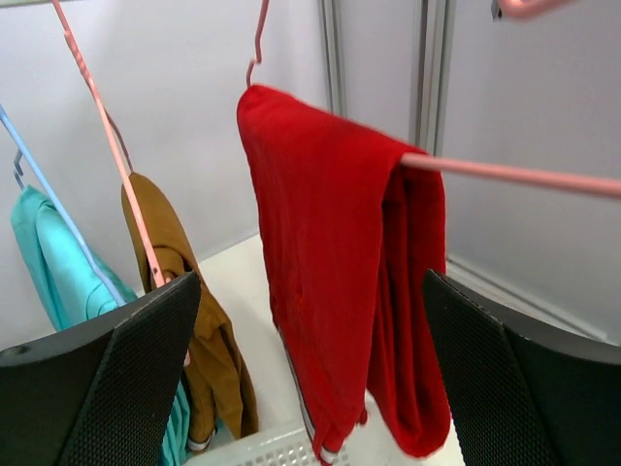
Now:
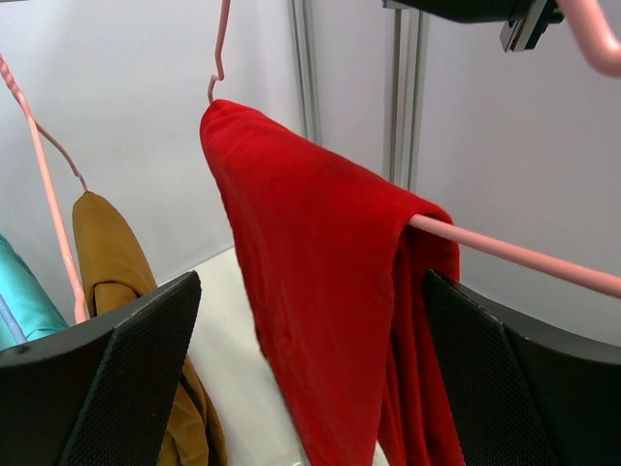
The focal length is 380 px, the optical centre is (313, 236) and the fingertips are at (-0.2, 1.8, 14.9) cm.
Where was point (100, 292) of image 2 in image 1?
[154, 254]
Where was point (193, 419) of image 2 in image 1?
[231, 374]
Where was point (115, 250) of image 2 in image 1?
[162, 222]
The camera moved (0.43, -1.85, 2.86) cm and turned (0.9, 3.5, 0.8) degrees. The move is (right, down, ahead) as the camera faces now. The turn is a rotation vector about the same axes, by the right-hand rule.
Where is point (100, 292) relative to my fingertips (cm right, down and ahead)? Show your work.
Match in image 1: (154, 254)
Lens distortion: small
With the camera's turn undone = (154, 254) rotated by (-0.9, -3.5, -0.8) degrees = (126, 263)
Shift in y = 263 - 292 = -29 px
Pixels from centre = 263 - 236 = 27 px
Depth = (focal length · move down - pixels from centre · move ahead) / shift = (380 · (-1.85) - 27 · 2.86) / (-29) = (-703 - 77.22) / (-29) = -780.22 / (-29) = 26.9 cm
Right of the camera ≈ -15.3 cm
Down from the camera ≈ 4.0 cm
Offset = (right, down, depth) - fingertips = (-15.3, 4.0, 26.9) - (-0.2, 1.8, 14.9) = (-15.1, 2.2, 12.0) cm
Between the fingers? no
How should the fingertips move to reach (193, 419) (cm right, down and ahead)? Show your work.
Match in image 1: (231, 374)
Lens distortion: small
With the camera's turn undone = (231, 374) rotated by (-0.9, -3.5, -0.8) degrees = (208, 384)
Shift in y = 384 - 419 = -35 px
Pixels from centre = 384 - 236 = 148 px
Depth = (focal length · move down - pixels from centre · move ahead) / shift = (380 · (-1.85) - 148 · 2.86) / (-35) = (-703 - 423.28) / (-35) = -1126.28 / (-35) = 32.2 cm
Right of the camera ≈ -10.3 cm
Down from the camera ≈ 15.8 cm
Offset = (right, down, depth) - fingertips = (-10.3, 15.8, 32.2) - (-0.2, 1.8, 14.9) = (-10.1, 14.0, 17.3) cm
Between the fingers? no
